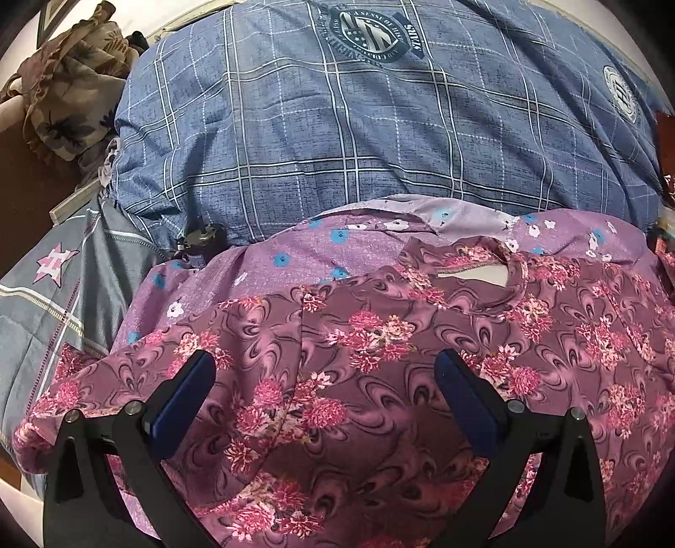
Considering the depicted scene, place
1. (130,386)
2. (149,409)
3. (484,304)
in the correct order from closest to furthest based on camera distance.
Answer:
(149,409), (130,386), (484,304)

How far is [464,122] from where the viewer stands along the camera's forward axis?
0.263 meters

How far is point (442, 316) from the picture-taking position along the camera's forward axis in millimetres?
200

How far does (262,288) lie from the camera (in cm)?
27.5

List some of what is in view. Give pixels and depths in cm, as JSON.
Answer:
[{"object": "floral shirt", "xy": [422, 379], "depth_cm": 16.3}]

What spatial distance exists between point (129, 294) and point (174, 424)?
311mm

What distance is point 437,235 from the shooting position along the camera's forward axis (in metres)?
0.278

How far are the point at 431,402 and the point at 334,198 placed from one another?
0.888 ft

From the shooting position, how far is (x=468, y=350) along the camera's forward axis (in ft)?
0.563

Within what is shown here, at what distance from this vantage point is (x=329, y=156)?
1.015ft

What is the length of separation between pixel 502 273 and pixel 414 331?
12.1cm

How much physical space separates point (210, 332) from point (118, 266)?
0.760ft

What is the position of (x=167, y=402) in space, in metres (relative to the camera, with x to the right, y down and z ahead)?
(-0.053, 0.042, 0.068)

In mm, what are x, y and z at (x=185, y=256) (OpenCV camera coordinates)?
(-216, -31, 363)

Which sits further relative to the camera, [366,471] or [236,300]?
[236,300]

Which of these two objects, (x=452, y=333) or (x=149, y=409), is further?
(x=452, y=333)

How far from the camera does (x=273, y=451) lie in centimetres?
13.5

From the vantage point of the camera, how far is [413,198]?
0.301 m
